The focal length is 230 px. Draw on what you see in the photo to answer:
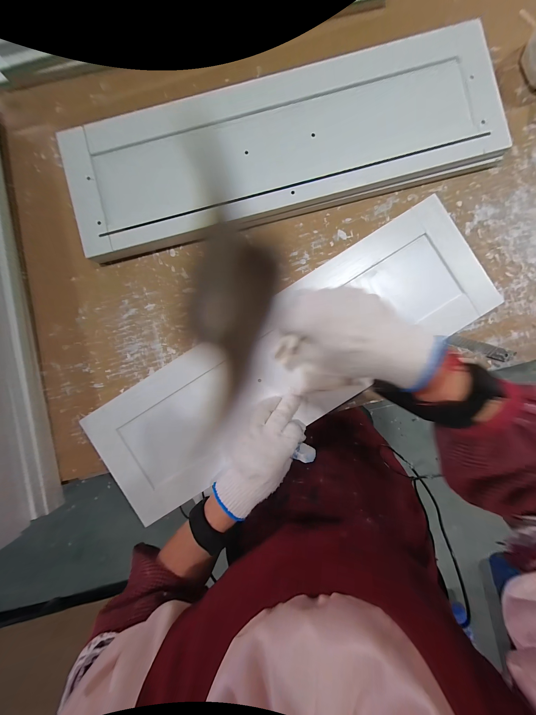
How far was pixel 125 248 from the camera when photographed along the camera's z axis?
31.6 cm

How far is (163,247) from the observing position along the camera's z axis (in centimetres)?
33.3

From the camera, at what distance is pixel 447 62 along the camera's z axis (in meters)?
0.308

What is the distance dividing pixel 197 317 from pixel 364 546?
0.334 m

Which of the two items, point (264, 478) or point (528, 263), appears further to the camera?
point (528, 263)

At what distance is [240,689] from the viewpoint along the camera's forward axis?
0.391ft

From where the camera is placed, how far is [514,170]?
0.327 metres

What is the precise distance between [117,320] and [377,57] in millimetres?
511

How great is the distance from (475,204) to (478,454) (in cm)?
35.4

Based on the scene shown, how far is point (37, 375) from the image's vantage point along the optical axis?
0.318 meters

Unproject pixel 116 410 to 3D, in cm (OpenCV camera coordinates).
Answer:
(-21.3, 7.4, 32.2)

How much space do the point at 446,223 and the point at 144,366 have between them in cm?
47.2

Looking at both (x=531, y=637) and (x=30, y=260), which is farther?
(x=30, y=260)

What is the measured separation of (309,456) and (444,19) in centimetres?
65.5

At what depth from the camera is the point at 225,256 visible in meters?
0.332

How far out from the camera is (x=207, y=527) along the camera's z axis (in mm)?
275

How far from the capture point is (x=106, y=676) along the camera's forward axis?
0.171 meters

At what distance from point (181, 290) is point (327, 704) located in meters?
0.381

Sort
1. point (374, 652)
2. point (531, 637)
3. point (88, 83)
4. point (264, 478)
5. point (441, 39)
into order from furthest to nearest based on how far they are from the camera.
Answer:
1. point (88, 83)
2. point (441, 39)
3. point (264, 478)
4. point (531, 637)
5. point (374, 652)

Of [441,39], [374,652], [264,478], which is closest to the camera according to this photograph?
[374,652]

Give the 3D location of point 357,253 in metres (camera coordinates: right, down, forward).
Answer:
(0.125, -0.144, 0.319)

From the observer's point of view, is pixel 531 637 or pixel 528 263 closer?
pixel 531 637

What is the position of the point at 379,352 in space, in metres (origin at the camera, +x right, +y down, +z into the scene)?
(0.085, -0.004, 0.176)
